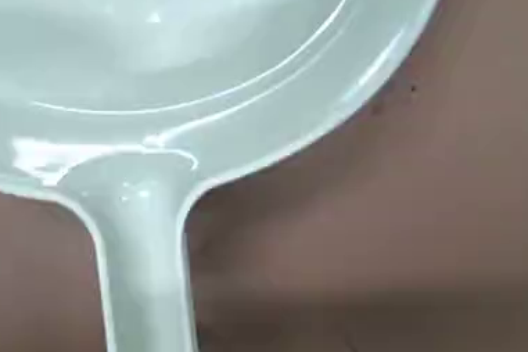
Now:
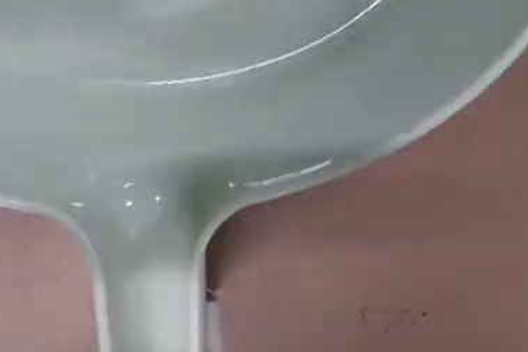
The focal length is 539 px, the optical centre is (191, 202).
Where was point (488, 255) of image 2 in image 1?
[478, 2]
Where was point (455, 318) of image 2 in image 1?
[455, 92]
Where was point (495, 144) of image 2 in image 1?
out of view
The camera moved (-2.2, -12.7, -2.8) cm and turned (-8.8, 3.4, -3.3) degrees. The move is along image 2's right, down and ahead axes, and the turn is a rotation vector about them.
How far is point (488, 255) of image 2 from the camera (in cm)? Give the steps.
Match in image 1: (478, 2)
Lens distortion: small
Without the rotation = (478, 2) rotated by (8.8, -3.4, 3.3) degrees = (470, -73)
Disparity in y = -73 - 255 = -328 px
Pixels from centre = -73 - 202 = -275 px
Depth = (focal length × move down - pixels from centre × move ahead) / disparity = (539 × (-12.7) - (-275) × (-2.8)) / (-328) = (-6845.3 - 770) / (-328) = -7615.3 / (-328) = 23.2 cm
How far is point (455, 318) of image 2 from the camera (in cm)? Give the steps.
Match in image 1: (455, 92)
Lens distortion: small
Without the rotation = (455, 92) rotated by (8.8, -3.4, 3.3) degrees = (435, 22)
Disparity in y = 22 - 318 = -296 px
Pixels from centre = 22 - 202 = -180 px
Depth = (focal length × move down - pixels from centre × move ahead) / disparity = (539 × (-12.7) - (-180) × (-2.8)) / (-296) = (-6845.3 - 504) / (-296) = -7349.3 / (-296) = 24.8 cm
